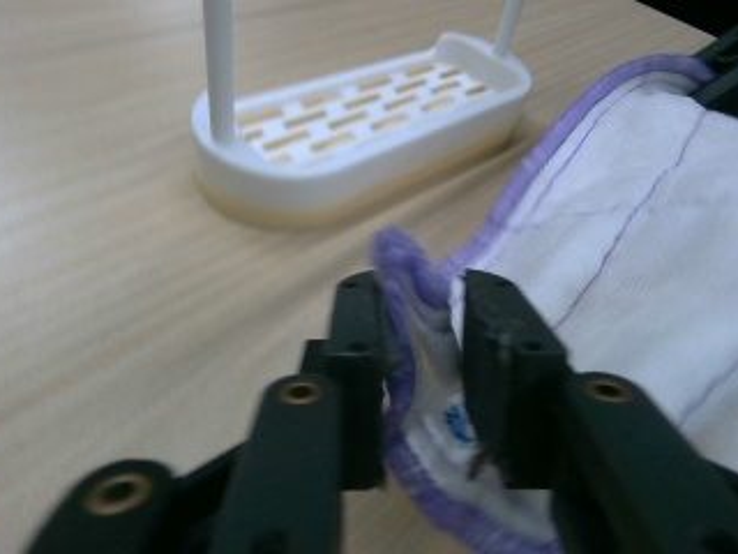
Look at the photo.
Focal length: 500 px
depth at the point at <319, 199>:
172 mm
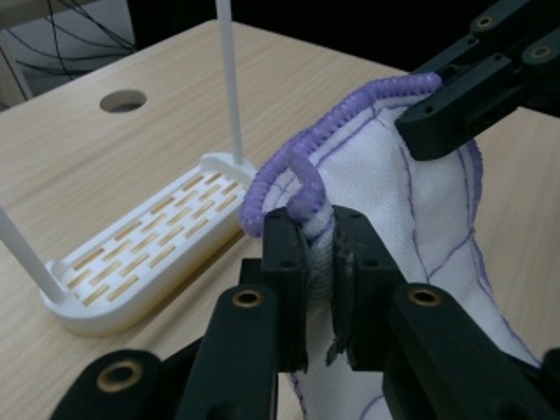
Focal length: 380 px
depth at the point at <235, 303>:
66 mm
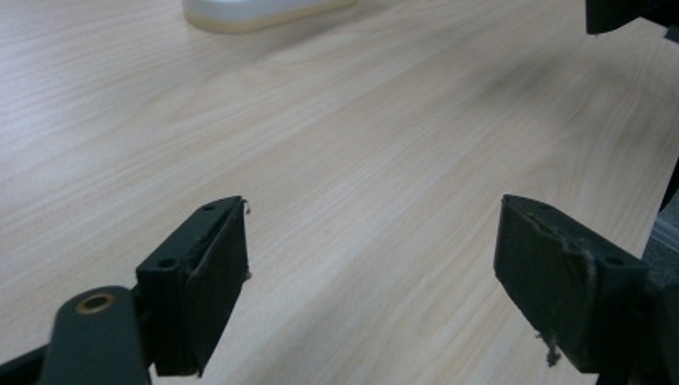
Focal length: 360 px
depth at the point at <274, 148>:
208 mm
